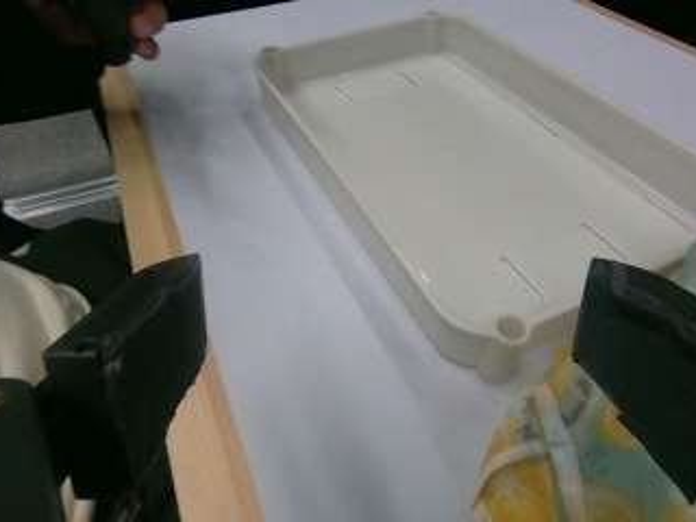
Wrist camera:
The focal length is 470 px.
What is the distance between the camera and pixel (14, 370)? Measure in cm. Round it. 23 centimeters.
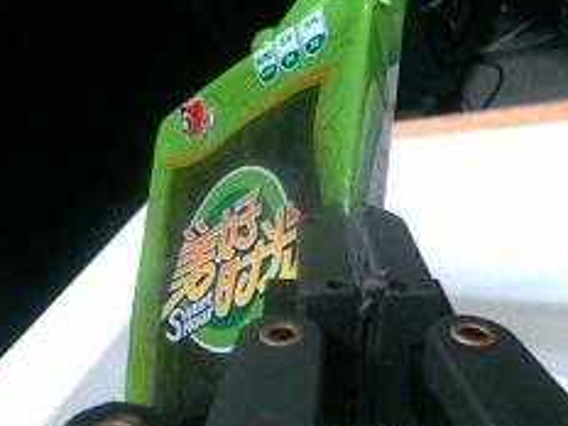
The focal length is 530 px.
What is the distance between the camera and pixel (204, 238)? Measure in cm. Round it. 16 centimeters.
